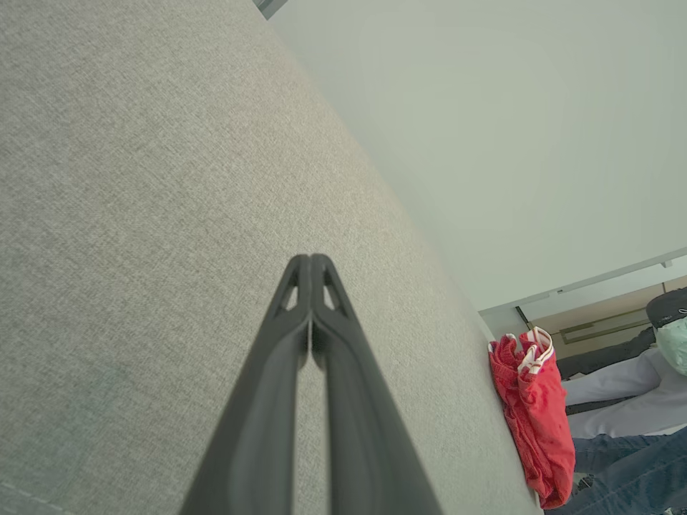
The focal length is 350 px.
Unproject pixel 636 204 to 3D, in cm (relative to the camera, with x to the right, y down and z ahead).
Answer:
(58.0, -10.7, 75.2)

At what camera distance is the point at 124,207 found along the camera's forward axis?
0.478 feet

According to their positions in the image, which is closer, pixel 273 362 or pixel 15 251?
pixel 273 362

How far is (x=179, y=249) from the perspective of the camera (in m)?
0.16

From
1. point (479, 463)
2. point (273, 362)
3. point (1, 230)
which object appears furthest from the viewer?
point (479, 463)

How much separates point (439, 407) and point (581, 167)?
63.1cm

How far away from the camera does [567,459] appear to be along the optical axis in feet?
1.56

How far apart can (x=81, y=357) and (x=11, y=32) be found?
142 millimetres

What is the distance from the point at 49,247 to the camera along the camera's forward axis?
12.0 centimetres

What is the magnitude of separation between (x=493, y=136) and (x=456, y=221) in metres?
0.20

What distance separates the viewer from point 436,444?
302mm

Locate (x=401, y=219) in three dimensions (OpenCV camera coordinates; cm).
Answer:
(7.0, -4.6, 44.2)

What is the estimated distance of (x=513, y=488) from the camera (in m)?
0.43

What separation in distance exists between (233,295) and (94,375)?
72 millimetres

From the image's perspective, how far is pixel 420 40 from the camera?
2.065ft

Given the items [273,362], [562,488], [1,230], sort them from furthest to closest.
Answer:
[562,488]
[1,230]
[273,362]

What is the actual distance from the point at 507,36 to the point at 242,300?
674 mm

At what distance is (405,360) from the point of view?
0.981 ft

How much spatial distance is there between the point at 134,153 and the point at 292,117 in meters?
0.16

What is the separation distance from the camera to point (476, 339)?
1.677 feet

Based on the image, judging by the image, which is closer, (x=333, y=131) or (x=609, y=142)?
(x=333, y=131)

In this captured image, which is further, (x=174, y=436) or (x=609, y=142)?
(x=609, y=142)

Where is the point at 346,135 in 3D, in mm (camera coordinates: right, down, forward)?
(3, -138, 396)
